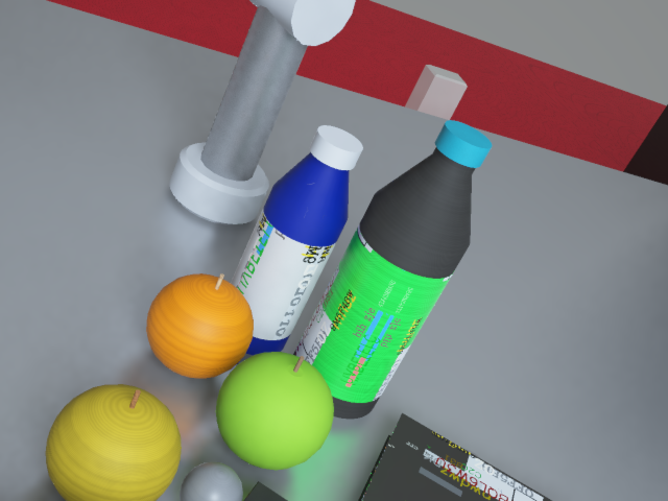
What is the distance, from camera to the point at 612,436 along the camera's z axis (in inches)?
26.76

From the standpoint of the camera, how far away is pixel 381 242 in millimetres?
506

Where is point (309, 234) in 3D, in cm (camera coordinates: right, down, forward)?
(-1.5, -1.0, 53.2)

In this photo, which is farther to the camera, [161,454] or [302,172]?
[302,172]

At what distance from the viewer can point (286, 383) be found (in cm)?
47.2

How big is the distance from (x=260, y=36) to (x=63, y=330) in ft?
0.85

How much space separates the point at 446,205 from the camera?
496 mm

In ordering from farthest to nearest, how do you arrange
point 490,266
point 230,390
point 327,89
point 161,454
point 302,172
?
point 327,89, point 490,266, point 302,172, point 230,390, point 161,454

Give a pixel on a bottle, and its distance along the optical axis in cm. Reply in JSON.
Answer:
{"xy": [295, 237], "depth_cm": 53.3}

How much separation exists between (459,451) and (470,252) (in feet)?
1.08

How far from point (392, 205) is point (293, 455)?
15.2 centimetres

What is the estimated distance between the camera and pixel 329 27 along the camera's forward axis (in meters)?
0.64

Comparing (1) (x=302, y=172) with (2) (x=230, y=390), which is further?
(1) (x=302, y=172)

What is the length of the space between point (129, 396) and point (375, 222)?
0.17 metres

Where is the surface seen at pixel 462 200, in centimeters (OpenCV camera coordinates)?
(7.4, -2.9, 50.1)

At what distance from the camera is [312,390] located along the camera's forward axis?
47.7cm

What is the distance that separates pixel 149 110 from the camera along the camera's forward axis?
818mm

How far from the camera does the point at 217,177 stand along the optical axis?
0.69m
